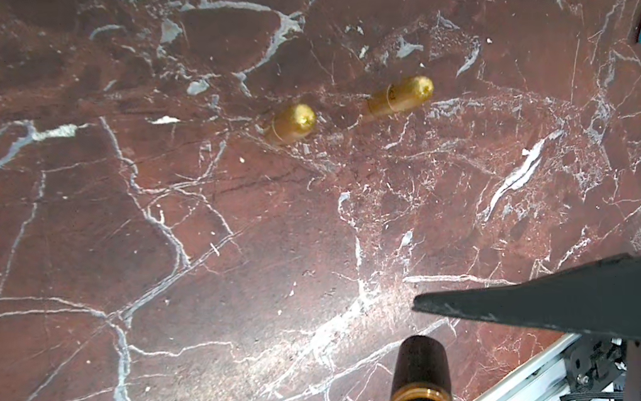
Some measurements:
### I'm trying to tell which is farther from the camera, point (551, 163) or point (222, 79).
point (551, 163)

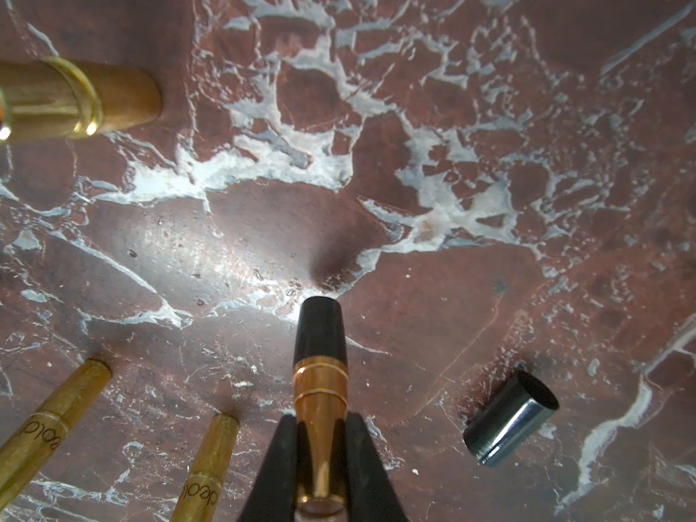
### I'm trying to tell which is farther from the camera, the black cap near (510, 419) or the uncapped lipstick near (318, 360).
black cap

